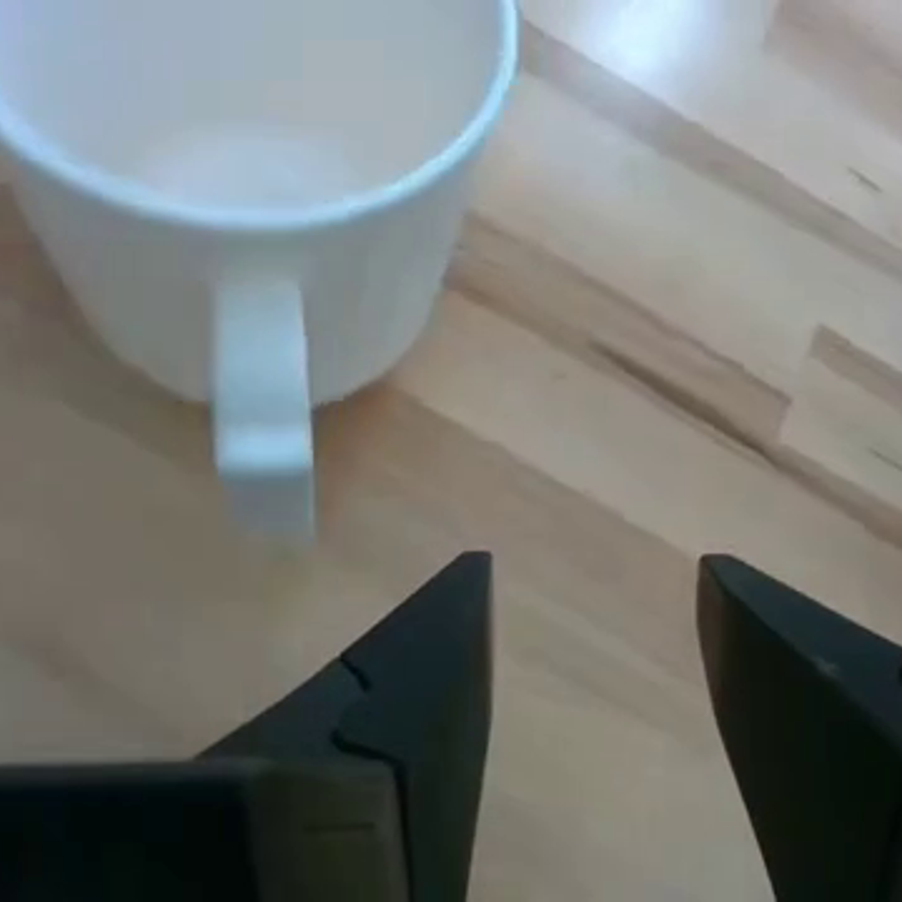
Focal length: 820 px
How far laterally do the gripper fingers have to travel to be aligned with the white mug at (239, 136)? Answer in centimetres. 8.4 centimetres to the left
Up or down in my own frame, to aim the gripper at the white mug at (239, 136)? up
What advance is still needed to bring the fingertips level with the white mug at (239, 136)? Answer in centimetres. 11.7 centimetres
